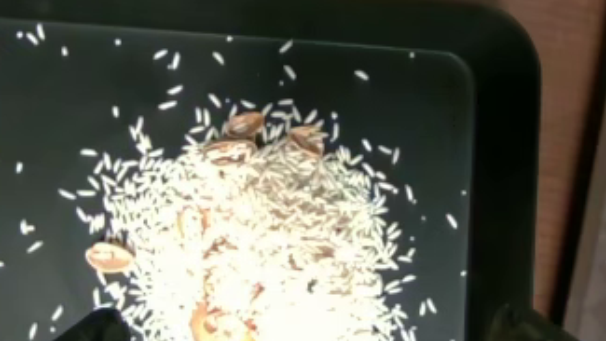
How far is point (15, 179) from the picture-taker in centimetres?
24.0

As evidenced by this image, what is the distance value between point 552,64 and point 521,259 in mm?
87

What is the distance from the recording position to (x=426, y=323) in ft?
0.82

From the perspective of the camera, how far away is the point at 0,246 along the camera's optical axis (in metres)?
0.24

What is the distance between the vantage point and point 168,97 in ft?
0.80

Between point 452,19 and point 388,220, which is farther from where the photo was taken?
point 388,220

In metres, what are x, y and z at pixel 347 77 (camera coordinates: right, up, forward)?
(0.018, 0.039, 0.247)

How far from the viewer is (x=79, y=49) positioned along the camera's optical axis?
0.24m

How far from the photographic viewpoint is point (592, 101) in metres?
0.25

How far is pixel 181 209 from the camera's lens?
24.2 centimetres

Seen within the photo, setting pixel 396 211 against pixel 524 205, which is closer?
pixel 524 205

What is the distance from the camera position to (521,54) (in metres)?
0.22

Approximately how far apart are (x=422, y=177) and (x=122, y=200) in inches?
4.76

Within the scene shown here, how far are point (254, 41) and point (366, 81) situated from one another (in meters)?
0.05

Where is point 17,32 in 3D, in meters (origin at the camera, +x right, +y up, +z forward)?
(-0.115, 0.056, 0.239)

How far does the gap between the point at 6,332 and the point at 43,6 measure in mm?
128

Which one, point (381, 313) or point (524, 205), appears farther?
point (381, 313)

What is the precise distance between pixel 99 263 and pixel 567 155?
0.643 ft

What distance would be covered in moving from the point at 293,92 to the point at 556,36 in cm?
11.5

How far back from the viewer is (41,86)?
0.24 meters

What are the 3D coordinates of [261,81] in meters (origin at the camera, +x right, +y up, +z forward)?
(-0.017, 0.037, 0.245)
